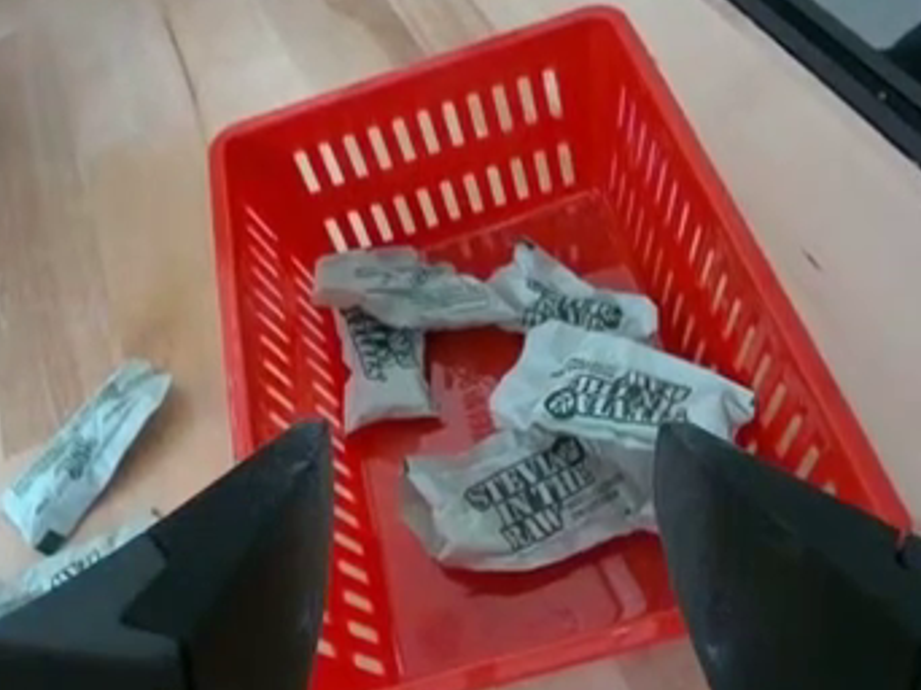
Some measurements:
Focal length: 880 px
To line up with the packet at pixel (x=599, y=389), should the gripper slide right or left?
right
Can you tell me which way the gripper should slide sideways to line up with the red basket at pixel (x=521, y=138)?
right
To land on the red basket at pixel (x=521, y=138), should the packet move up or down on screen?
up
